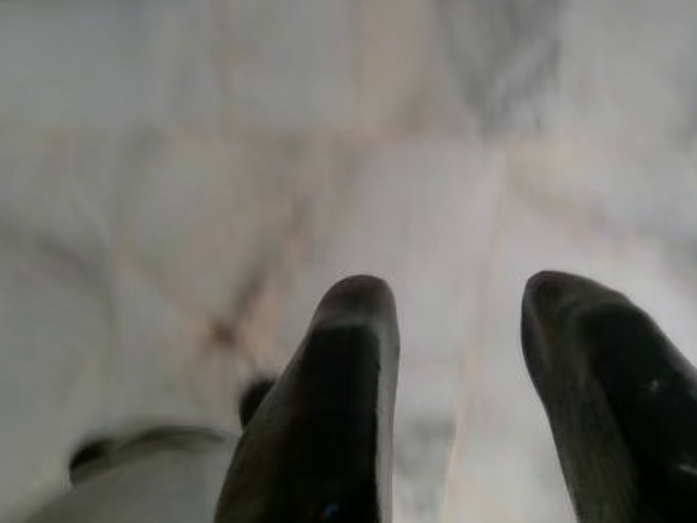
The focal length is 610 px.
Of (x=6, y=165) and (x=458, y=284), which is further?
(x=6, y=165)

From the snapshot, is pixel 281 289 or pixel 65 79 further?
pixel 65 79

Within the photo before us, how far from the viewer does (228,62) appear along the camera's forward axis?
0.746m

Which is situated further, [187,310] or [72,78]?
[72,78]

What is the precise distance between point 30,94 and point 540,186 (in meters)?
0.696

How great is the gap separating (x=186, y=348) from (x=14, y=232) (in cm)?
30.6

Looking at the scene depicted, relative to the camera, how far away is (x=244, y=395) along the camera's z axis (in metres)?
0.682

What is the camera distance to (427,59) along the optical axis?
0.691 m

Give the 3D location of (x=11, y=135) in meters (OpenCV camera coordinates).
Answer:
(-0.460, -0.173, 0.854)

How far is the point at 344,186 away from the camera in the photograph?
26.95 inches

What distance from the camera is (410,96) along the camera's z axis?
68.7cm

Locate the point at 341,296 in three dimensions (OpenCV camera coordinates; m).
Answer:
(-0.001, 0.005, 0.088)

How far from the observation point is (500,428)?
65.0 centimetres

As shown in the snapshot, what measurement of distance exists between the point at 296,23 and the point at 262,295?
33.4cm

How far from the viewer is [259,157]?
704 millimetres

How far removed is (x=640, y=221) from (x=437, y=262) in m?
0.233

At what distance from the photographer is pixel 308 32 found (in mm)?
726

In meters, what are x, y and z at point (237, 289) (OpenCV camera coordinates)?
(-0.125, 0.031, 0.689)

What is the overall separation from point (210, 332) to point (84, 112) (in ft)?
1.188

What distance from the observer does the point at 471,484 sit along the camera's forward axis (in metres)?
0.649

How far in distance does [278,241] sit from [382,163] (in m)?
0.146
